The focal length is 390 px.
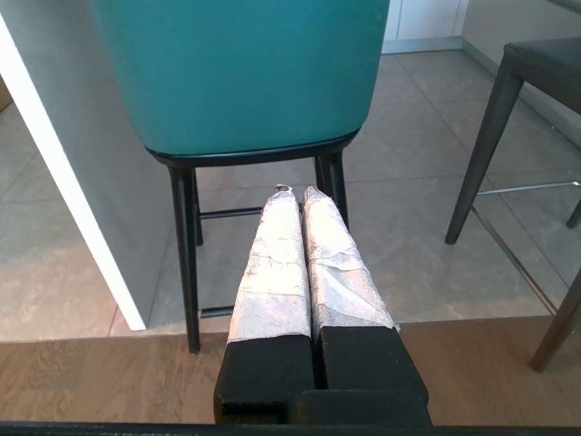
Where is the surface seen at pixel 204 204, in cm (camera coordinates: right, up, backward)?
(-30.9, 4.9, -139.4)

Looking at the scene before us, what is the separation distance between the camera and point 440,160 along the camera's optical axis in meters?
1.559

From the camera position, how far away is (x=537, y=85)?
0.799 m

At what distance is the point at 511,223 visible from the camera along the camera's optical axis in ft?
4.197

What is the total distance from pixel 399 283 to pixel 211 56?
33.22 inches

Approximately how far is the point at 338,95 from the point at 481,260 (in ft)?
2.752

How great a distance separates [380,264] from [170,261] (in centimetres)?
62.4

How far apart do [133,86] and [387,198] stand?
105.0 cm

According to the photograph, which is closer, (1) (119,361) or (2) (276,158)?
(2) (276,158)

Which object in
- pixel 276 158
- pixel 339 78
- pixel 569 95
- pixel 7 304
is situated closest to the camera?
pixel 339 78

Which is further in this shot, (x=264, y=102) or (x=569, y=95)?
(x=569, y=95)

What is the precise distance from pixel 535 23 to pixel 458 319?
140.1cm

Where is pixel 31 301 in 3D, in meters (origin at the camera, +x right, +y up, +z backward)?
(-0.739, -0.240, -1.062)

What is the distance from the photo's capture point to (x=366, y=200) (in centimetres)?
139.0

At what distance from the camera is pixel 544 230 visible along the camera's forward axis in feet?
4.107

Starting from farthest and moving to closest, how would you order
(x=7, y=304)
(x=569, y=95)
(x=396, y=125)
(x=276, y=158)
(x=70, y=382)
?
(x=396, y=125) → (x=7, y=304) → (x=70, y=382) → (x=569, y=95) → (x=276, y=158)

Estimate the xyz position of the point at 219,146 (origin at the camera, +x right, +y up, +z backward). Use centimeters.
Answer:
(-10.6, 10.7, -58.0)

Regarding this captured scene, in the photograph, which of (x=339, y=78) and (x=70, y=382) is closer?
(x=339, y=78)

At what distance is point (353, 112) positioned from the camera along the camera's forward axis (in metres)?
0.587

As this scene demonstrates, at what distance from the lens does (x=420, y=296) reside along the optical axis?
107.6 centimetres

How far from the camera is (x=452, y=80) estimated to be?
2.086 m

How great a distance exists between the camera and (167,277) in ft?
3.689

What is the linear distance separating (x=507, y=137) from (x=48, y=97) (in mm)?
1658
